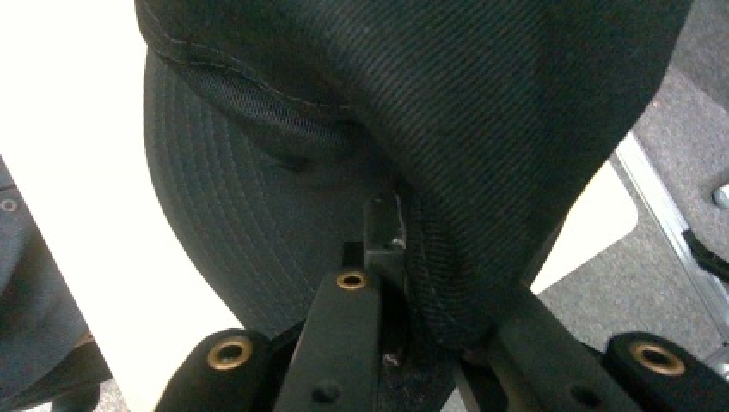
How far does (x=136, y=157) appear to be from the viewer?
0.394m

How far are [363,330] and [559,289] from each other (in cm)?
122.3

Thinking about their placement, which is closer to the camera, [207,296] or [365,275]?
[365,275]

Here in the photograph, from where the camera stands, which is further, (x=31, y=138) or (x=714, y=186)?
(x=714, y=186)

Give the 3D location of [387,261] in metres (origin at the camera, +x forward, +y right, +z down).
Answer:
(0.083, 0.005, 0.013)

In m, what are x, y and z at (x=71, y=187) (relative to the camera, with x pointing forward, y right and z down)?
(0.383, -0.302, -0.018)

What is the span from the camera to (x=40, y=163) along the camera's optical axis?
382 mm

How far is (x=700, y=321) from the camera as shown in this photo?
3.826ft

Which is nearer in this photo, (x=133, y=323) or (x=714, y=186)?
(x=133, y=323)

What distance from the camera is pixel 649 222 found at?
1181 millimetres

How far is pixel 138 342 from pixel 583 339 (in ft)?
3.881

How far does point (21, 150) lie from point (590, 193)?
2.103 ft

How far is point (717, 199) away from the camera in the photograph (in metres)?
1.190

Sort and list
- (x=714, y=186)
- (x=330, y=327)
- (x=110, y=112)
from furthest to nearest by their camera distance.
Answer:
(x=714, y=186), (x=110, y=112), (x=330, y=327)

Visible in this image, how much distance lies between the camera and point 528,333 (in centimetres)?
6.3

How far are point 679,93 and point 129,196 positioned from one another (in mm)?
1598

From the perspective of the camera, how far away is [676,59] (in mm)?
1256

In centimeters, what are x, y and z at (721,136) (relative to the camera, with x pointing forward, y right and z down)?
(124.2, 119.4, -23.1)

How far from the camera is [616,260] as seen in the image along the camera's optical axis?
115.0 centimetres

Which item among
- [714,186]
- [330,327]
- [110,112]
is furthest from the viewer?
[714,186]

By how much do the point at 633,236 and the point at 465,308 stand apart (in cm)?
138.0

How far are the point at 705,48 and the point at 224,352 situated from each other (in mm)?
1802

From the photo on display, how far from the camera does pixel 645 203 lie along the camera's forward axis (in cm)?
116.2
